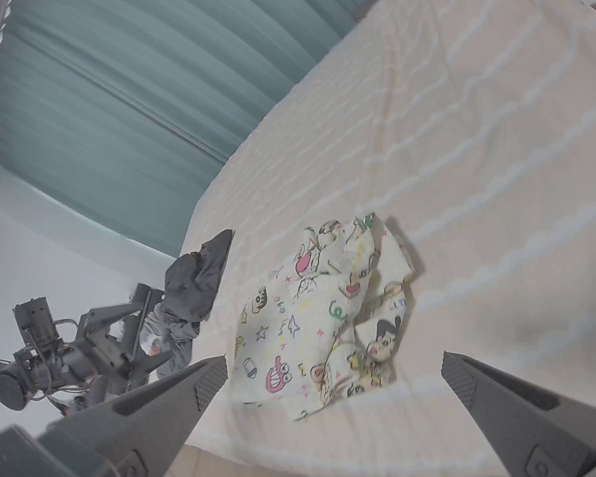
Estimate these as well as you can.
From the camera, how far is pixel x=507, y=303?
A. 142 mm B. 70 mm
A. 142 mm
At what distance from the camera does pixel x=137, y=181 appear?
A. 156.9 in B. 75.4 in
B. 75.4 in
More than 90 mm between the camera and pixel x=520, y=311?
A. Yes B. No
A. Yes
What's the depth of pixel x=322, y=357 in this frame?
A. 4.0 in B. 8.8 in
B. 8.8 in
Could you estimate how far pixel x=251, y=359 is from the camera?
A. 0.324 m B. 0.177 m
A. 0.324 m
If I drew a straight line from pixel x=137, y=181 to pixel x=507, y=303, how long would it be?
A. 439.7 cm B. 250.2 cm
B. 250.2 cm
